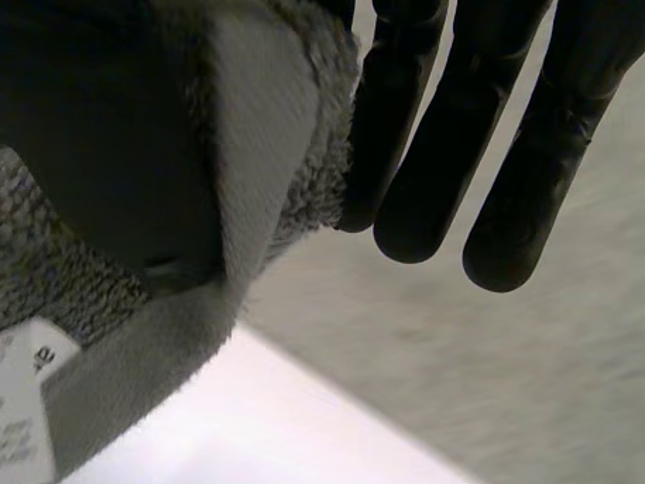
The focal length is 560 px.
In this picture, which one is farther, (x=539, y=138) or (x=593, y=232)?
(x=593, y=232)

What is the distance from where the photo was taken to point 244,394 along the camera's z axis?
511mm

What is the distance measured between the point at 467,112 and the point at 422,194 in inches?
0.83

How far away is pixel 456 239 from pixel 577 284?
0.471 ft

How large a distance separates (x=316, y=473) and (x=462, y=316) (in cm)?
27.5

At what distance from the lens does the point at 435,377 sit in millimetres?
658

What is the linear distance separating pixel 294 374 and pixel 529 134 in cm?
52.2

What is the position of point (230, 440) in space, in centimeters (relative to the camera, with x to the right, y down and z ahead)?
(-7.2, 15.7, 43.0)

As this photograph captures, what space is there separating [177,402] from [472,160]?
0.377 m

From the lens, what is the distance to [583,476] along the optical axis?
63.6cm

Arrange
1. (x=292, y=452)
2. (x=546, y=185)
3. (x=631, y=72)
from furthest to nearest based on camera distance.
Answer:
(x=631, y=72) > (x=292, y=452) > (x=546, y=185)

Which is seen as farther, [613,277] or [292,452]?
[613,277]

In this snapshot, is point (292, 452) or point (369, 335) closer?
point (292, 452)

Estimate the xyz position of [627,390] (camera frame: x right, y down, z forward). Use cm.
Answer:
(34.7, 16.9, 61.7)

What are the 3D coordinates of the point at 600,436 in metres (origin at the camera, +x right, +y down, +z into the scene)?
(0.324, 0.227, 0.628)

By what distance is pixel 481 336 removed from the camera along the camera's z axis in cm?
64.3

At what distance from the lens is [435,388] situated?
0.659m

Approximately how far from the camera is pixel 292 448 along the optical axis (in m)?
0.470

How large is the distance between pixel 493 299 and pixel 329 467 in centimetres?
28.3

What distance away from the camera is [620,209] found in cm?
60.1

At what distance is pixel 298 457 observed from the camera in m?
0.461

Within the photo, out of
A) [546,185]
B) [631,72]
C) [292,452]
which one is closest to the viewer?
[546,185]

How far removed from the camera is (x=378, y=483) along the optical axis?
0.492 meters
